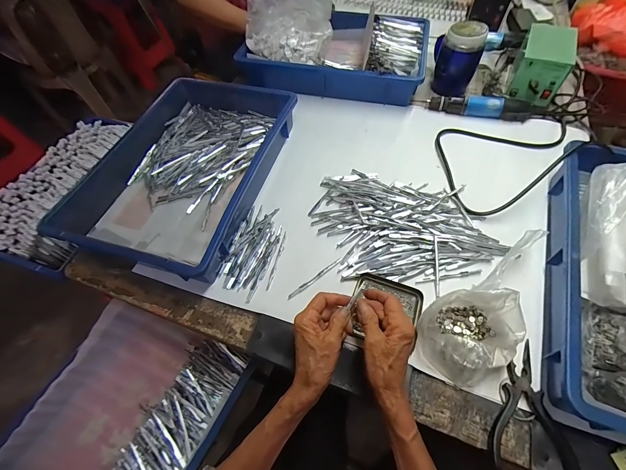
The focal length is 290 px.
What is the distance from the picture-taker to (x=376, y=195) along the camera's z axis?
525 mm

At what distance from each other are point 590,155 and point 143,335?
877 mm

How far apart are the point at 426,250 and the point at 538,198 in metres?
0.25

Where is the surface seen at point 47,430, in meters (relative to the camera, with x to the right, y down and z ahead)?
(-0.461, 0.340, 0.508)

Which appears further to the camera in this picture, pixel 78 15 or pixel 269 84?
pixel 78 15

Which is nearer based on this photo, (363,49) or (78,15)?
(363,49)

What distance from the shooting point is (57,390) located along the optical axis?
511 millimetres

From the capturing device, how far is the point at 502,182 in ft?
1.91

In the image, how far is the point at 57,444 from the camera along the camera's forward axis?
50.7 cm

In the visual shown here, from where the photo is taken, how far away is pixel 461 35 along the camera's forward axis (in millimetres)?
622

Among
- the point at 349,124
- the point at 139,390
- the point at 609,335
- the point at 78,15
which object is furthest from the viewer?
the point at 78,15

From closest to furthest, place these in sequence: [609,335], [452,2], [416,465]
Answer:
[416,465], [609,335], [452,2]

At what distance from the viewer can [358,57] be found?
2.712 ft

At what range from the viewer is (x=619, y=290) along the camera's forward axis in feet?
1.21

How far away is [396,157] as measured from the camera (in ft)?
2.03

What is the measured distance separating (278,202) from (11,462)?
2.014 feet

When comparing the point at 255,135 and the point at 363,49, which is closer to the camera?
the point at 255,135

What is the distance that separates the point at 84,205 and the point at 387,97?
2.127 feet

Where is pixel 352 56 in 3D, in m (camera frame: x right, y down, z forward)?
(0.111, -0.505, 0.827)

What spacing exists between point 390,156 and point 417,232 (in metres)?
0.22

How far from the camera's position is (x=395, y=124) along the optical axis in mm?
671

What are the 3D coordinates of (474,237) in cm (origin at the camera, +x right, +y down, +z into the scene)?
(26.9, 0.4, 48.5)

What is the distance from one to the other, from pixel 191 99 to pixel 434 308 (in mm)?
671
